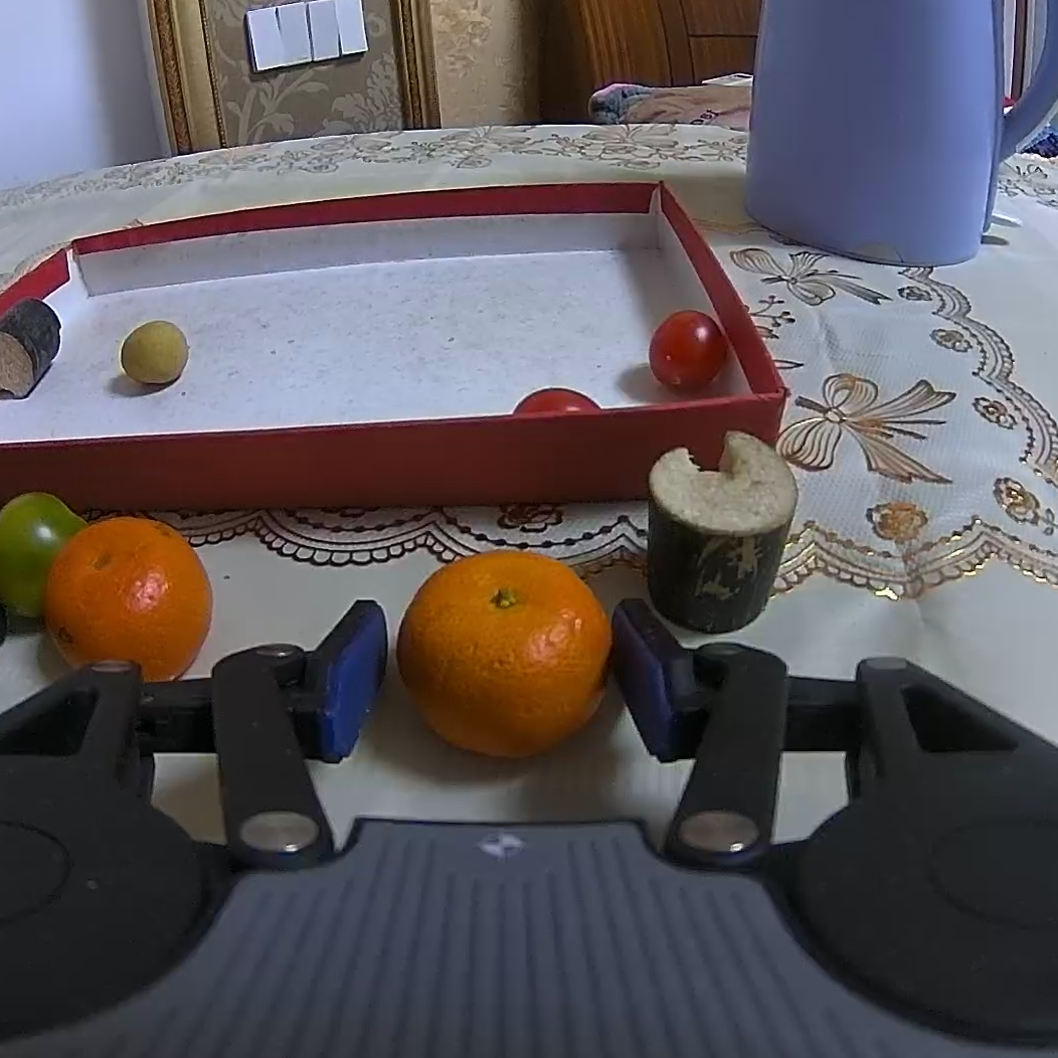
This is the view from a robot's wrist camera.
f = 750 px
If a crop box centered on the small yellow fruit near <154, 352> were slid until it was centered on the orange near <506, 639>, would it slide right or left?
right
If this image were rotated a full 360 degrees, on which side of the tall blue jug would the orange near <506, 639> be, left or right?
left
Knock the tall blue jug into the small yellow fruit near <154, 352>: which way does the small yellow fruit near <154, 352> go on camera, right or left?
left
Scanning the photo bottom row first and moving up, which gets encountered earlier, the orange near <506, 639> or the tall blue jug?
the orange
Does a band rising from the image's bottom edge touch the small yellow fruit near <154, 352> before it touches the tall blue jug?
yes
